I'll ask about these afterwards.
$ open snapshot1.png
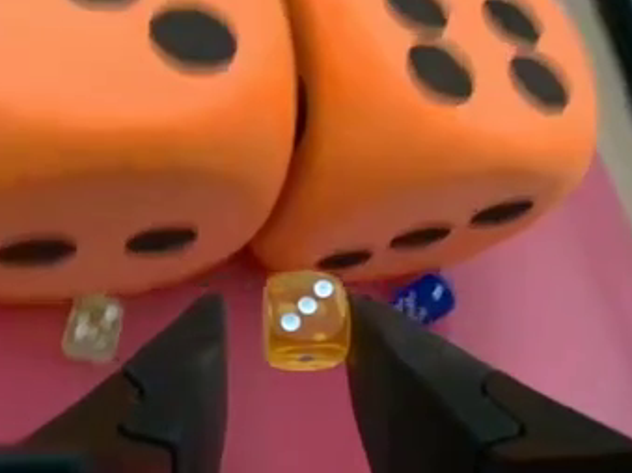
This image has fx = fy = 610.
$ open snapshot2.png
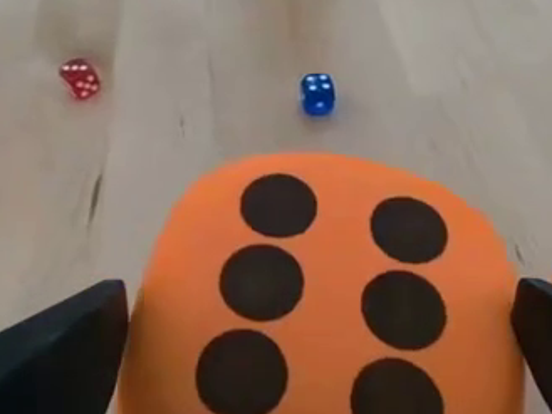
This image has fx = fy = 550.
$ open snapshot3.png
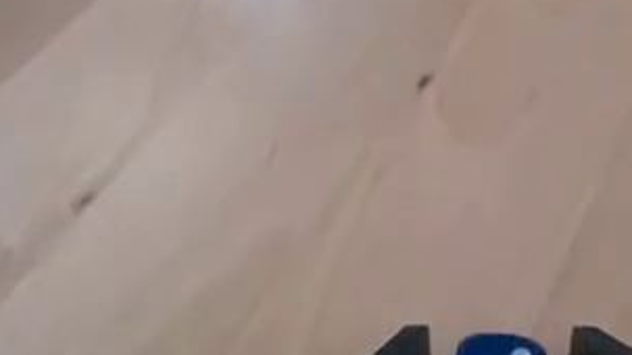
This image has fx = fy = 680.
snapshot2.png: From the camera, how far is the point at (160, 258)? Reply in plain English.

I'd say 0.111 metres.

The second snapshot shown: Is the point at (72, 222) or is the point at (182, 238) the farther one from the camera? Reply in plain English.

That would be the point at (72, 222).

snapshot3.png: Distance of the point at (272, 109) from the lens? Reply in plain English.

Close to 0.161 metres.

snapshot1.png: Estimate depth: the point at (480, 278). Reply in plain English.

About 0.224 metres from the camera.

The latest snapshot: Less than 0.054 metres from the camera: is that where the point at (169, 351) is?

Nope

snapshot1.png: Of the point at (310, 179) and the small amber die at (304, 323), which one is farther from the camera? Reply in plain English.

Farther: the point at (310, 179)

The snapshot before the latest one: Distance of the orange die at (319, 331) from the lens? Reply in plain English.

It's roughly 0.102 metres from the lens.

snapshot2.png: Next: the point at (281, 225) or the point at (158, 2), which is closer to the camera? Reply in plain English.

The point at (281, 225) is in front.

